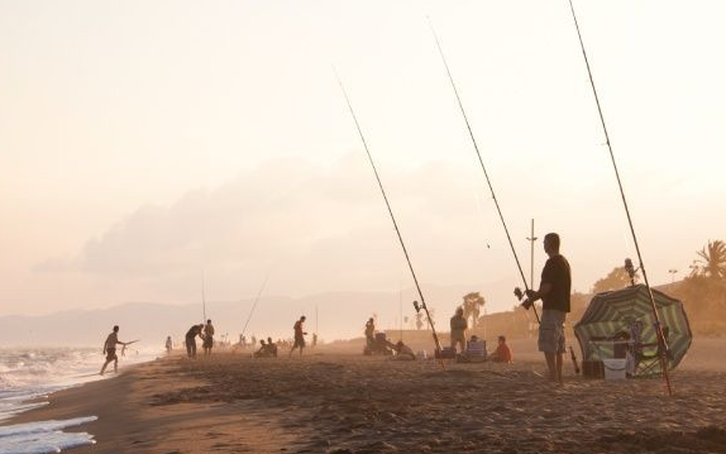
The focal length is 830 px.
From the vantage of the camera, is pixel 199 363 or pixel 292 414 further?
pixel 199 363

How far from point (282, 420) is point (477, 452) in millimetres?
3622

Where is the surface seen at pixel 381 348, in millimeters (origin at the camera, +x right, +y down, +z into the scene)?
(782, 5326, 36822)

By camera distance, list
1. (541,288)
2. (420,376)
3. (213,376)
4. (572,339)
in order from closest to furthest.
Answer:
(541,288)
(420,376)
(213,376)
(572,339)

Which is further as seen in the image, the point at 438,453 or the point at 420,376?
the point at 420,376

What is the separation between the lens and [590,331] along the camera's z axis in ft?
51.0

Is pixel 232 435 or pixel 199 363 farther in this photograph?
pixel 199 363

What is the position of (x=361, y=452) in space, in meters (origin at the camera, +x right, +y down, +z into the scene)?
(-0.02, 1.76, 6.58)

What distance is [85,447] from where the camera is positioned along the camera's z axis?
28.9 ft

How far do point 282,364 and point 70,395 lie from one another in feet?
29.8

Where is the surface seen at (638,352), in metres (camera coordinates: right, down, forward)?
(4.77, 2.18, 14.89)

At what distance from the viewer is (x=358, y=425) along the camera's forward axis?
8.34m

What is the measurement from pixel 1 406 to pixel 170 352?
51.9 meters

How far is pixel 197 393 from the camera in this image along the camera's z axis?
1511cm

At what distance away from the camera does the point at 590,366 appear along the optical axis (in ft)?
49.5

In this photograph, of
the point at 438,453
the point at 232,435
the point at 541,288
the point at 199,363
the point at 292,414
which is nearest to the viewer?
the point at 438,453

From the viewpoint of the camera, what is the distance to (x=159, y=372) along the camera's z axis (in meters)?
26.6

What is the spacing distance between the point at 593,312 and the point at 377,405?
6.40 meters

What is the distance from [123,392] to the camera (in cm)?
1781

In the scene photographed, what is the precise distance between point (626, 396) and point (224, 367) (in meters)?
18.4

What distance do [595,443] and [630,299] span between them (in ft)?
29.3

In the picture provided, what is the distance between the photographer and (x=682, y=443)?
635 centimetres

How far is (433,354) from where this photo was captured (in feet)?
119
